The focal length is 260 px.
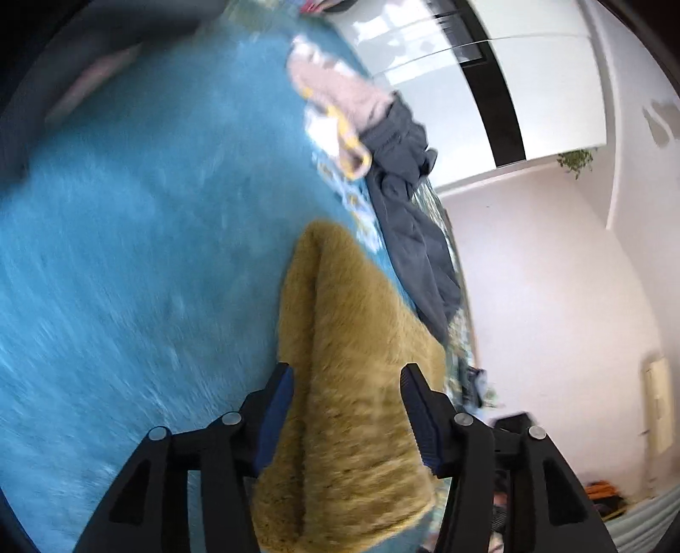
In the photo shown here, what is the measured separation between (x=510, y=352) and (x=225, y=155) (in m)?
2.48

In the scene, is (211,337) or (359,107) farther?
(359,107)

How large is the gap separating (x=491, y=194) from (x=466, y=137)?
169.8 centimetres

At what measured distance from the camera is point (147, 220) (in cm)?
10.9

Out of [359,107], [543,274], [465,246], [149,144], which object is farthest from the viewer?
[465,246]

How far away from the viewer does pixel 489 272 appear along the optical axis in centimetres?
242.0

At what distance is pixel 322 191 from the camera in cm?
28.8

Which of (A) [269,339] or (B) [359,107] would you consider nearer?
(A) [269,339]

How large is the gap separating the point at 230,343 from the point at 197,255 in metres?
0.06

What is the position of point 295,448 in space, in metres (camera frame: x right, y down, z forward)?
(-0.028, 0.091, 0.135)

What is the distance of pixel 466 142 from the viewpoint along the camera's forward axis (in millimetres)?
1507

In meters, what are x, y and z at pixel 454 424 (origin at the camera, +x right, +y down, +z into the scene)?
(0.037, 0.043, 0.075)

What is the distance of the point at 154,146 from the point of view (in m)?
0.11

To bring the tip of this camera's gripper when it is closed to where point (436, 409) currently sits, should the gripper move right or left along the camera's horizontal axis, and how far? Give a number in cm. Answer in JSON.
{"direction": "right", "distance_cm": 3.5}

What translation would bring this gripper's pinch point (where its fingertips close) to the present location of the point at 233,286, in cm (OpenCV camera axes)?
(-6.9, -4.1, 2.4)

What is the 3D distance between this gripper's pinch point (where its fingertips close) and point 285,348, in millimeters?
54

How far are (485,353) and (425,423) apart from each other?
243.2cm

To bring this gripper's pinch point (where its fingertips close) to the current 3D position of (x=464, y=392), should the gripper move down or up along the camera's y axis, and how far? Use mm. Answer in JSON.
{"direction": "down", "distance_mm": 235}

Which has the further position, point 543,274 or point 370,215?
point 543,274

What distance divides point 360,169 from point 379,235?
110mm

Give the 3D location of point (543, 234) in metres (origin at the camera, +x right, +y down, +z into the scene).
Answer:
(2.177, -0.663, 2.164)

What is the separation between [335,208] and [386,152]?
138 millimetres

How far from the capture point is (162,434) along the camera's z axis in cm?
6.1

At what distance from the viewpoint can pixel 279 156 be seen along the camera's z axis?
0.23 meters

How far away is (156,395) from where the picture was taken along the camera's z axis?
9.5 cm

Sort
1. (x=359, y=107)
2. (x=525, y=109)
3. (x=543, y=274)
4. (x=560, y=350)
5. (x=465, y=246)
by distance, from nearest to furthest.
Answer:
(x=359, y=107) < (x=525, y=109) < (x=560, y=350) < (x=543, y=274) < (x=465, y=246)

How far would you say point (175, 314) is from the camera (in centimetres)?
11.7
